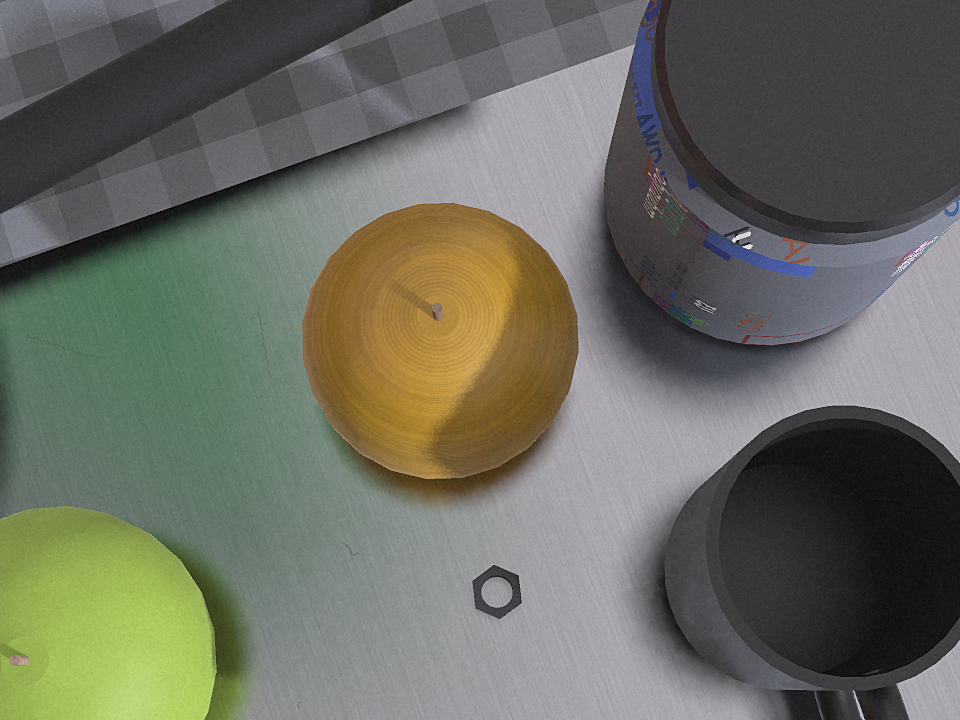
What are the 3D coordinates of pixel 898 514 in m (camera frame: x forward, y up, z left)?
(0.496, -0.041, -0.110)

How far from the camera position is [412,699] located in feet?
1.70

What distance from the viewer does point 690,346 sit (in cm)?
53.5

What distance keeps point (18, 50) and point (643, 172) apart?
206 mm

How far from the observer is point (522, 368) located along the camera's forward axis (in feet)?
1.55

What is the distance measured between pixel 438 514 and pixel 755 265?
5.18 inches

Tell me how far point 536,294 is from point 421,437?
47mm

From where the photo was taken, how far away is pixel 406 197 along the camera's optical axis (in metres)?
0.54

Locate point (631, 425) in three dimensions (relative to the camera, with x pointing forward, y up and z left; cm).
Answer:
(53.1, -1.9, -4.3)

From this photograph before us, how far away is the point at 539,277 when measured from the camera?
0.48 meters

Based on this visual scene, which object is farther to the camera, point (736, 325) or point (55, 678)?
point (736, 325)

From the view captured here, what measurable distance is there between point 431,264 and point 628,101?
0.07 meters

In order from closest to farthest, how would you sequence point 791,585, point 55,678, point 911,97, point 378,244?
1. point 911,97
2. point 55,678
3. point 378,244
4. point 791,585

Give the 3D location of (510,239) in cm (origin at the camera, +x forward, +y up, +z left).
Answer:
(48.3, 3.1, -0.8)

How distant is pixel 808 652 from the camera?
1.694 feet

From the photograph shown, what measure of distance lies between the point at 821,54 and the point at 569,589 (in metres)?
0.18

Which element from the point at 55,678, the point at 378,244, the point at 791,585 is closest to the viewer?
the point at 55,678

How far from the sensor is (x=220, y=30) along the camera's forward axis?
48.5 centimetres

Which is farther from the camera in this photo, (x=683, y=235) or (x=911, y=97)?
(x=683, y=235)

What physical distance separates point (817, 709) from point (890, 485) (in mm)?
72

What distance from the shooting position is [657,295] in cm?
52.2

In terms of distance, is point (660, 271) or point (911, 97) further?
point (660, 271)

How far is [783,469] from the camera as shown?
1.722 ft
